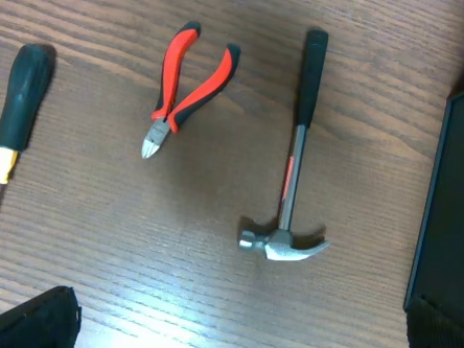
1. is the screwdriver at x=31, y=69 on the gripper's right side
No.
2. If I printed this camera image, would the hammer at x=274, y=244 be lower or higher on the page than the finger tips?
Higher.
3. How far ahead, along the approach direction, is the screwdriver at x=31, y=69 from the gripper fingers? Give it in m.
About 0.18 m.
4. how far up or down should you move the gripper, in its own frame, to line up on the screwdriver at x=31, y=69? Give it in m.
Up: 0.04 m.
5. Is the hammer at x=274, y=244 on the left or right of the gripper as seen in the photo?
Right.
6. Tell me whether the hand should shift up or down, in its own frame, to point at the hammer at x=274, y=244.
Down.
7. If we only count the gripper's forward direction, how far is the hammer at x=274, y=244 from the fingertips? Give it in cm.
About 13 cm.
